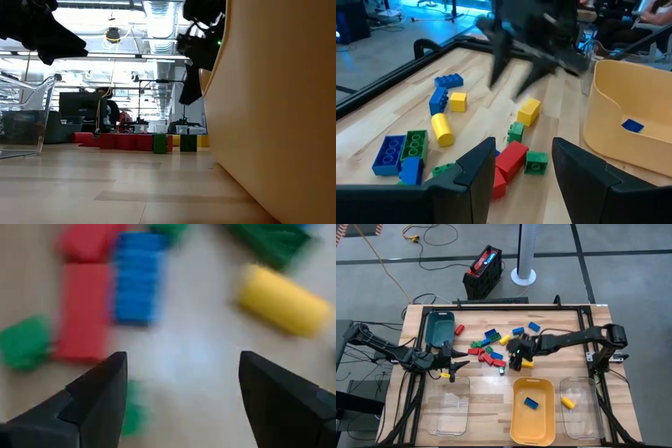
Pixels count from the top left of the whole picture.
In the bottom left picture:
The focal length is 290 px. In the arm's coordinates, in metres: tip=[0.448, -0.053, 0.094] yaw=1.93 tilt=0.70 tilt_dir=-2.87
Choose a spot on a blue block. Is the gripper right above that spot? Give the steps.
Blue block: pixel (137, 279)
Going straight down, the gripper lands at: (158, 388)
Offset right in the picture ≈ -0.017 m
Offset up in the picture ≈ 0.068 m
Picture right, in the arm's axes = (cos(yaw), sin(yaw)) = (cos(1.93), sin(1.93)) = (-0.352, 0.936)
Picture up, in the arm's axes = (-sin(yaw), cos(yaw)) = (-0.936, -0.352)
Move = offset right × picture right + offset up × picture up = -0.017 × (-0.352, 0.936) + 0.068 × (-0.936, -0.352) = (-0.058, -0.040) m
Target = tip + move = (0.448, -0.053) + (-0.058, -0.040) = (0.390, -0.093) m
Length of the move = √((-0.058)² + (-0.040)²) = 0.070 m
Lined up (within 0.02 m)? 0.070 ≥ 0.02, so no
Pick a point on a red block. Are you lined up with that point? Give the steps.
Red block: pixel (88, 305)
Going straight down, the gripper lands at: (158, 388)
Offset right in the picture ≈ -0.047 m
Offset up in the picture ≈ 0.046 m
Picture right, in the arm's axes = (cos(yaw), sin(yaw)) = (cos(1.93), sin(1.93)) = (-0.352, 0.936)
Picture up, in the arm's axes = (-sin(yaw), cos(yaw)) = (-0.936, -0.352)
Move = offset right × picture right + offset up × picture up = -0.047 × (-0.352, 0.936) + 0.046 × (-0.936, -0.352) = (-0.027, -0.060) m
Target = tip + move = (0.448, -0.053) + (-0.027, -0.060) = (0.421, -0.113) m
Length of the move = √((-0.027)² + (-0.060)²) = 0.066 m
Lined up (within 0.02 m)? 0.066 ≥ 0.02, so no
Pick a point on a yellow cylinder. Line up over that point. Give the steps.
Yellow cylinder: pixel (285, 300)
Going straight down, the gripper lands at: (158, 388)
Offset right in the picture ≈ 0.083 m
Offset up in the picture ≈ 0.055 m
Picture right, in the arm's axes = (cos(yaw), sin(yaw)) = (cos(1.93), sin(1.93)) = (-0.352, 0.936)
Picture up, in the arm's axes = (-sin(yaw), cos(yaw)) = (-0.936, -0.352)
Move = offset right × picture right + offset up × picture up = 0.083 × (-0.352, 0.936) + 0.055 × (-0.936, -0.352) = (-0.081, 0.058) m
Target = tip + move = (0.448, -0.053) + (-0.081, 0.058) = (0.367, 0.005) m
Length of the move = √((-0.081)² + 0.058²) = 0.100 m
Lined up before the move (within 0.02 m)? 0.100 ≥ 0.02, so no
